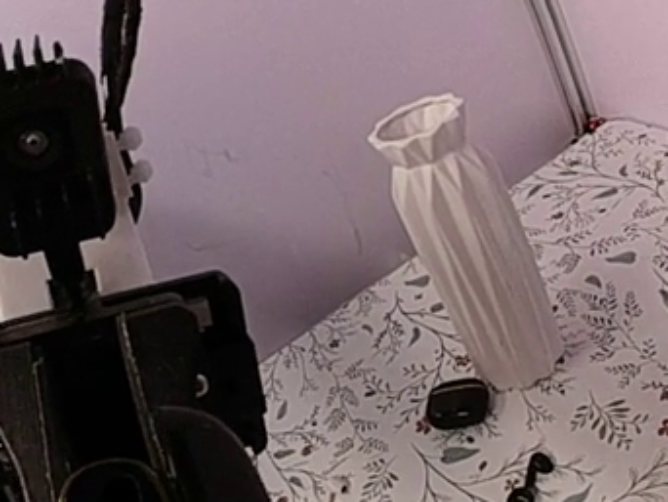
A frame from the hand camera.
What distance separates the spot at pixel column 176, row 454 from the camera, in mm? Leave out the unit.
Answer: 115
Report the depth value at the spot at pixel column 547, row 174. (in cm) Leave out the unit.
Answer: 78
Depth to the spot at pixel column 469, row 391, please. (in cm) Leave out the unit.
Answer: 53
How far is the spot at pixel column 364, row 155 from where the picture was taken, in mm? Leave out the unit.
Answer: 787
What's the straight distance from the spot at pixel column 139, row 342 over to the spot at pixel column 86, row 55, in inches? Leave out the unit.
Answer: 22
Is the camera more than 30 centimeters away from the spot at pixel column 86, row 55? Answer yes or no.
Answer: yes
